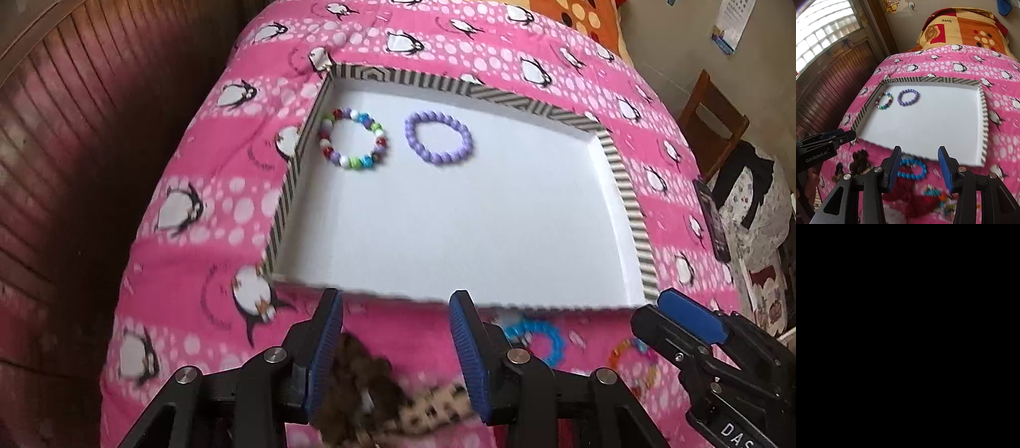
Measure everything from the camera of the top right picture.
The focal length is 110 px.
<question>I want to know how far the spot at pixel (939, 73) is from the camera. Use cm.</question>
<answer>35.8 centimetres</answer>
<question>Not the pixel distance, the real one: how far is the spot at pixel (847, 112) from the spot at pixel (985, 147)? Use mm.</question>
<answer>458 millimetres</answer>
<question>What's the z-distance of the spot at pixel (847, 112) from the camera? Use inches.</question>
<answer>15.2 inches</answer>
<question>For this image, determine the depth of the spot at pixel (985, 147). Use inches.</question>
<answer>5.4 inches</answer>
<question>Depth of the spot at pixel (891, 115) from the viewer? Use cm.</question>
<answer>29.6 centimetres</answer>
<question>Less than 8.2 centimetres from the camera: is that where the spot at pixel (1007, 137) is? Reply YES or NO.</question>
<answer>NO</answer>
